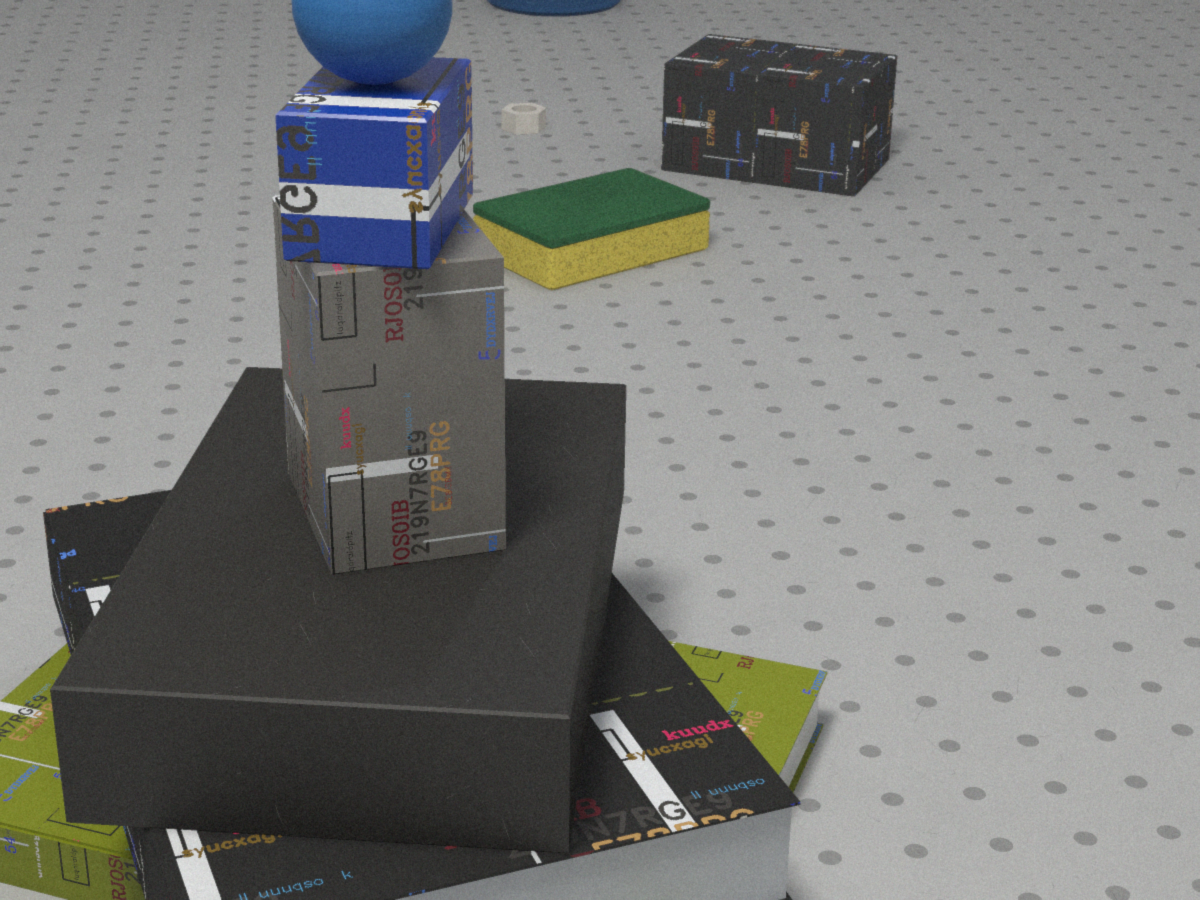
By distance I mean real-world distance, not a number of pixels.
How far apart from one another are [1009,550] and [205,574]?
1.174 feet

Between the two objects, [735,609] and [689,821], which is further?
[735,609]

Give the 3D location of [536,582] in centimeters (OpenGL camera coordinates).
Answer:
(-1.8, -3.7, -56.3)

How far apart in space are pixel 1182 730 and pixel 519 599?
10.22 inches

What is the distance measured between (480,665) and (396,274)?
0.106 meters

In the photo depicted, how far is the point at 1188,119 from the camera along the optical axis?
1352 mm

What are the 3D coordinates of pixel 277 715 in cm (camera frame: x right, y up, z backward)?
(-8.2, -6.8, -50.9)

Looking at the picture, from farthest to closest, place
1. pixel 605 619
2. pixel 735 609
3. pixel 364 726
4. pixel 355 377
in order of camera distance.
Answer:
pixel 735 609 > pixel 605 619 > pixel 355 377 > pixel 364 726

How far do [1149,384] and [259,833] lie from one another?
56.2 cm

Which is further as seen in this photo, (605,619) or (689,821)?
(605,619)

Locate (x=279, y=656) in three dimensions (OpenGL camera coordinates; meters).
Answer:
(-0.084, -0.054, -0.526)

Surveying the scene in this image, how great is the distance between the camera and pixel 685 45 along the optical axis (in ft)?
4.964

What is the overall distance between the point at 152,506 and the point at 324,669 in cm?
19.7

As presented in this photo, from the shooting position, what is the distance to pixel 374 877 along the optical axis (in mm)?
511

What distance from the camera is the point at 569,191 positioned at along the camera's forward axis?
110.0 centimetres

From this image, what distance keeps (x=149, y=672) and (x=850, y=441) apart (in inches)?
17.14

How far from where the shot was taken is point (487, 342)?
54.9 cm

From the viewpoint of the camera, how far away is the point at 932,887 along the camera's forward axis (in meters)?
0.601

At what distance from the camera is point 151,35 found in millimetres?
1517

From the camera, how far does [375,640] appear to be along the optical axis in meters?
0.534

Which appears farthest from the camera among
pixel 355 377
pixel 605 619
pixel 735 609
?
pixel 735 609

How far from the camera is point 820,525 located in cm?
81.1

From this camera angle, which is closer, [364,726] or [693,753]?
[364,726]
